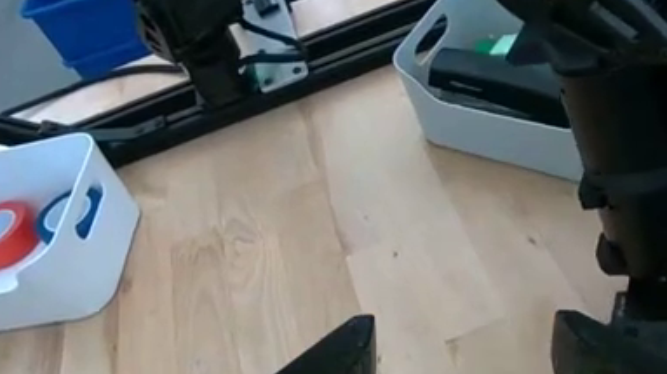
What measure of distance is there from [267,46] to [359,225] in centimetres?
25.5

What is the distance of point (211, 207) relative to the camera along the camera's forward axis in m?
0.519

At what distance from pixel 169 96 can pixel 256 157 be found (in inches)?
5.44

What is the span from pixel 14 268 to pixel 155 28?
249 millimetres

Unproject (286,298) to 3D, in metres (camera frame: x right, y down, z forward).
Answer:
(-0.034, 0.084, 0.427)

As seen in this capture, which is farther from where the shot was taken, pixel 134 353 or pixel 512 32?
pixel 512 32

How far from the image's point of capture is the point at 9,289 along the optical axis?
0.442 meters

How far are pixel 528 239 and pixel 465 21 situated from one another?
212 millimetres

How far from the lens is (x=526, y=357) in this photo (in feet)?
1.103

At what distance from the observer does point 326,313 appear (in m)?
0.407

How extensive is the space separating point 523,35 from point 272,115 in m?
0.395

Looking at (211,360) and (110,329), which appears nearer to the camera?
(211,360)

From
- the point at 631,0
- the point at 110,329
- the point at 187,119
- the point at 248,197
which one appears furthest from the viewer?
the point at 187,119

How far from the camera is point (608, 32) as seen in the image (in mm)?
174

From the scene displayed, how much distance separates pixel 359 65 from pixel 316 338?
0.294 m

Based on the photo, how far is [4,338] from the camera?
19.34 inches

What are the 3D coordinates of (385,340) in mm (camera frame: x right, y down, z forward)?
(36, 105, 377)

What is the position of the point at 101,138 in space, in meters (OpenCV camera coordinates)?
(-0.224, -0.046, 0.592)

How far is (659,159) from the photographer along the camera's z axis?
0.206 m

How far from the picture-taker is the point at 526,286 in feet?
1.210

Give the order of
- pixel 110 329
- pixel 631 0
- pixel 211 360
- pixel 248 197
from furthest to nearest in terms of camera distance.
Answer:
pixel 248 197, pixel 110 329, pixel 211 360, pixel 631 0

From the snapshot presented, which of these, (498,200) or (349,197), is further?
(349,197)

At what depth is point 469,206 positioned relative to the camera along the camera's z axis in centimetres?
43.1
